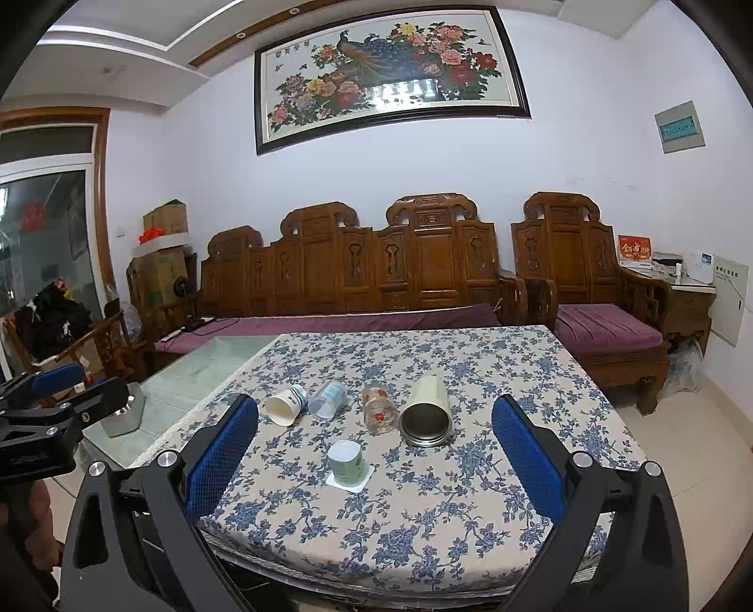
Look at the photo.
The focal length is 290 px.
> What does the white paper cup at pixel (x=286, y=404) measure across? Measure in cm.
6.6 centimeters.
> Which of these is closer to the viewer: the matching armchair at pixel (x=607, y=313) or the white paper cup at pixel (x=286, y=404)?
The white paper cup.
